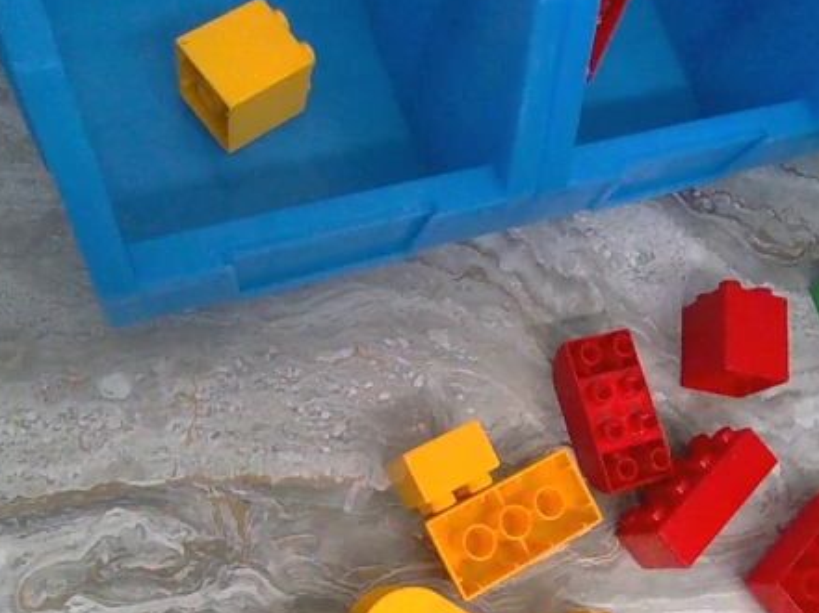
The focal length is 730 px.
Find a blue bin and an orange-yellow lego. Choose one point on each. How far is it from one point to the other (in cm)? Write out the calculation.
Blue bin: pixel (457, 123), depth ≈ 27.1 cm
Orange-yellow lego: pixel (511, 526), depth ≈ 27.7 cm
Offset across the image ≈ 15.2 cm
Depth offset = 27.7 − 27.1 = 0.6 cm
Total distance = √(offset across the image² + depth offset²) = √(15.2² + 0.6²) = 15.2 cm
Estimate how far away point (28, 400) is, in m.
0.254
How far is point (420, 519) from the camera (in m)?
0.284
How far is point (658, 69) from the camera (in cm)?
35.7
